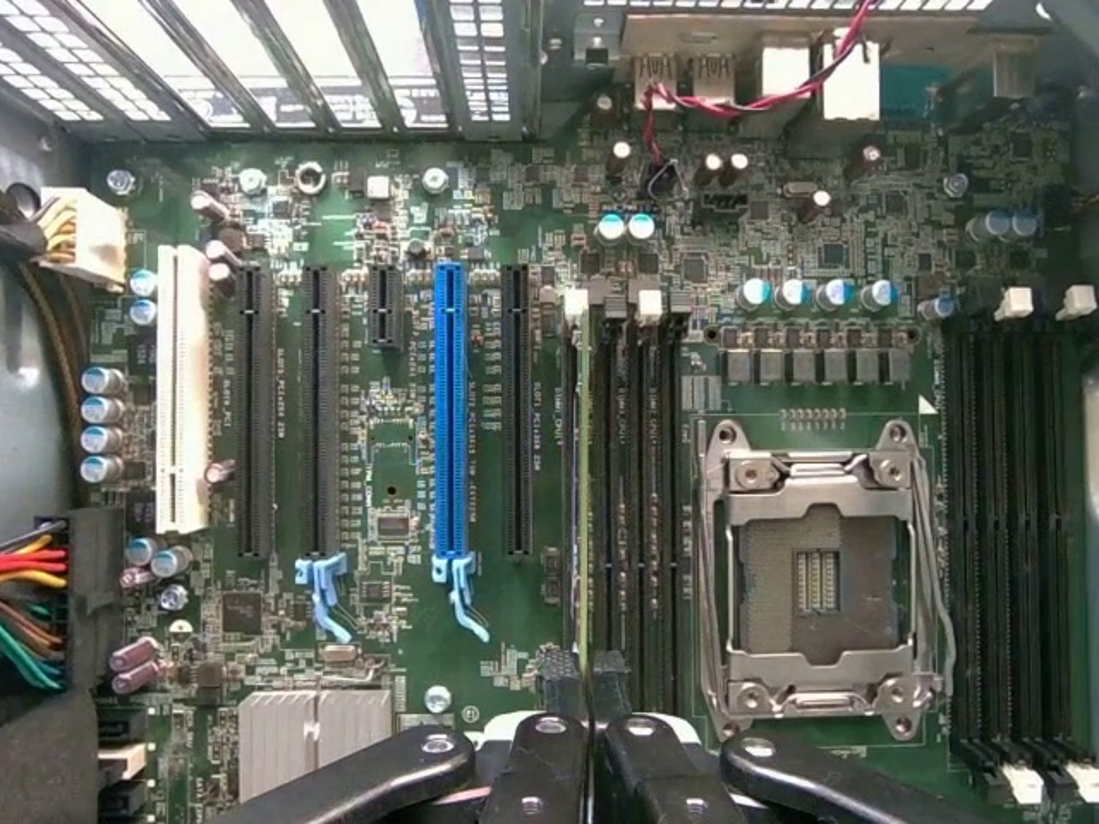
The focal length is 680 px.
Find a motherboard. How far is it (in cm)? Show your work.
Pixel: (483, 412)
Endpoints: (95, 488), (1077, 465)
Apparent size = √((1077 - 95)² + (488 - 465)²) = 982 px
Actual size ≈ 31.6 cm
Distance from the camera = focal length · actual size / apparent size = 680 · 31.6 / 982 = 21.9 cm
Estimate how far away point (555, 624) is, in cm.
21.4
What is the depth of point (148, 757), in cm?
20.9
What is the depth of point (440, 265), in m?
0.21
